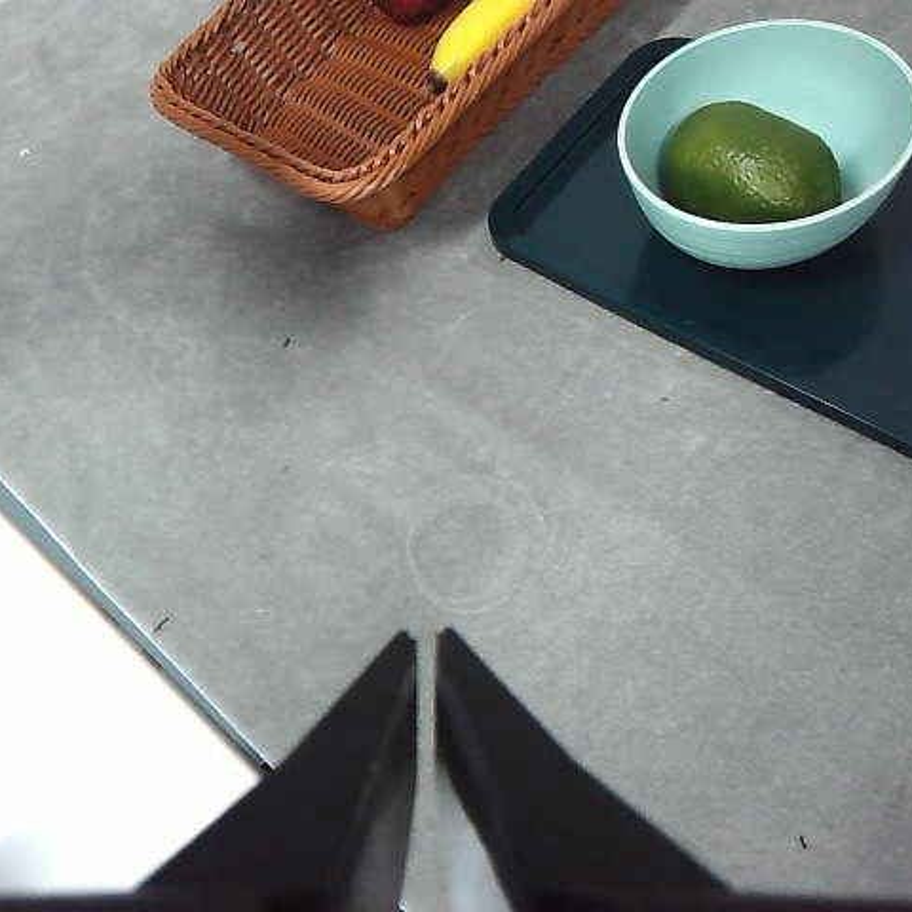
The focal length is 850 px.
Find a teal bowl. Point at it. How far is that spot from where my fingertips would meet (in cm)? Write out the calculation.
Where the fingertips would meet: at (428, 659), depth ≈ 12.3 cm
Teal bowl: at (743, 244), depth ≈ 34.9 cm
Forward = object depth - fingertip depth = 34.9 - 12.3 = 22.6 cm
Right of the fingertips ≈ 13.0 cm
Down from the fingertips ≈ -11.5 cm
Distance = √(forward² + right² + down²) = √(22.6² + 13.0² + (-11.5)²) = 28.5 cm
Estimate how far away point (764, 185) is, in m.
0.356
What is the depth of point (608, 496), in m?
0.367
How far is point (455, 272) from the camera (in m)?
0.453
